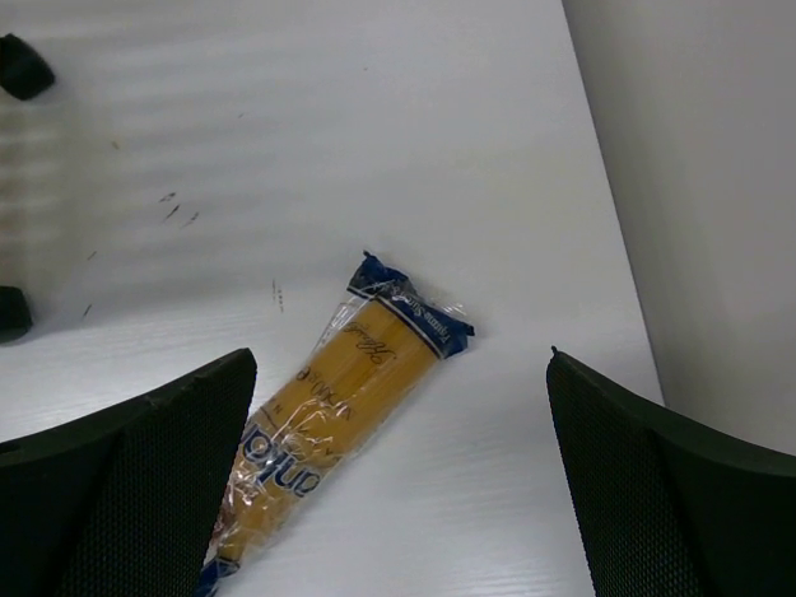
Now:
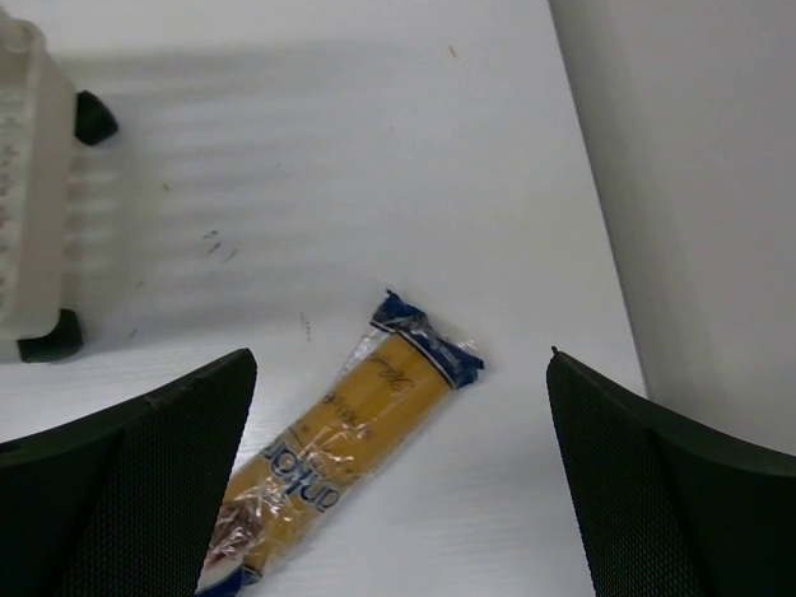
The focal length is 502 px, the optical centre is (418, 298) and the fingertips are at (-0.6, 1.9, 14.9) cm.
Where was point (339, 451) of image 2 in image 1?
[316, 432]
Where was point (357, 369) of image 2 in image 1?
[333, 341]
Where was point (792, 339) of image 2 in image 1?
out of view
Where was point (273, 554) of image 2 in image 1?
[250, 543]
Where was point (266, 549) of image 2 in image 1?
[242, 539]
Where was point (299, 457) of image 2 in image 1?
[273, 440]
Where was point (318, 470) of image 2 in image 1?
[295, 454]
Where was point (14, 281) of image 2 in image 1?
out of view
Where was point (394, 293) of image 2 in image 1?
[372, 255]
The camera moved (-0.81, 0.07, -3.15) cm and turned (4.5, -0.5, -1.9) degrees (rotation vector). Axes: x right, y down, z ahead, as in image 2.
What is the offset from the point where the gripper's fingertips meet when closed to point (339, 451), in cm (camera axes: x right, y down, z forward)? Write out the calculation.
Same point in image 1: (316, 432)
Lens distortion: small
Corrected for the turn = (316, 432) rotated by (-4.5, 0.5, 1.9) degrees = (313, 471)
Disparity in x = 313 - 339 = -26 px
Pixels from centre = 313 - 418 = -105 px
Depth = (focal length · move right - pixels from centre · move ahead) / disparity = (502 · (-0.81) - (-105) · (-3.15)) / (-26) = (-406.62 - 330.75) / (-26) = -737.37 / (-26) = 28.4 cm
Right of the camera = (x - centre x) · depth / focal length = (339 - 418) · 28.4 / 502 = -4.5 cm
Down from the camera = (y - centre y) · depth / focal length = (451 - 298) · 28.4 / 502 = 8.7 cm
Offset = (right, down, depth) - fingertips = (-4.5, 8.7, 28.4) - (-0.6, 1.9, 14.9) = (-3.9, 6.8, 13.5) cm
Between the fingers? no
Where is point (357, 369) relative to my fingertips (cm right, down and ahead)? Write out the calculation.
Same point in image 1: (333, 341)
Lens distortion: small
Corrected for the turn = (333, 341) rotated by (-4.5, 0.5, 1.9) degrees = (335, 378)
Disparity in x = 335 - 357 = -22 px
Pixels from centre = 335 - 418 = -83 px
Depth = (focal length · move right - pixels from centre · move ahead) / disparity = (502 · (-0.81) - (-83) · (-3.15)) / (-22) = (-406.62 - 261.45) / (-22) = -668.07 / (-22) = 30.4 cm
Right of the camera = (x - centre x) · depth / focal length = (357 - 418) · 30.4 / 502 = -3.7 cm
Down from the camera = (y - centre y) · depth / focal length = (369 - 298) · 30.4 / 502 = 4.3 cm
Offset = (right, down, depth) - fingertips = (-3.7, 4.3, 30.4) - (-0.6, 1.9, 14.9) = (-3.1, 2.4, 15.5) cm
Between the fingers? no
